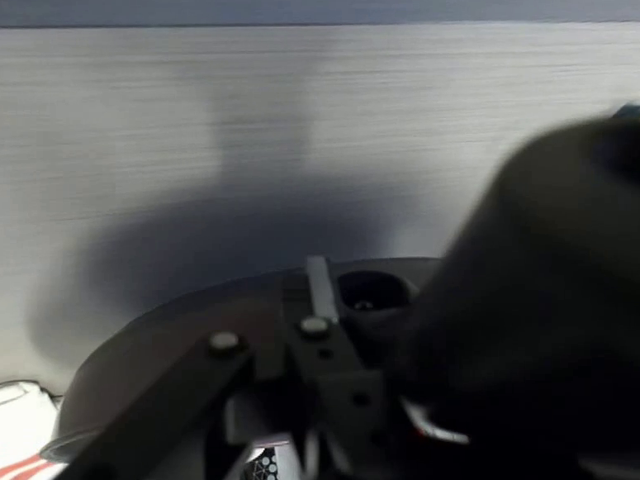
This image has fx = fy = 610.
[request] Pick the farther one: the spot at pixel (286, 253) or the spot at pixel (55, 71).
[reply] the spot at pixel (286, 253)
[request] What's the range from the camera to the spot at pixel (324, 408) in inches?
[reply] 3.9 in
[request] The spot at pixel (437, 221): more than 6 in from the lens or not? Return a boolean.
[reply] true
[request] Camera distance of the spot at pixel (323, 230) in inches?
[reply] 14.0 in
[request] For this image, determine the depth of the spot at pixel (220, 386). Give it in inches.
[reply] 4.2 in
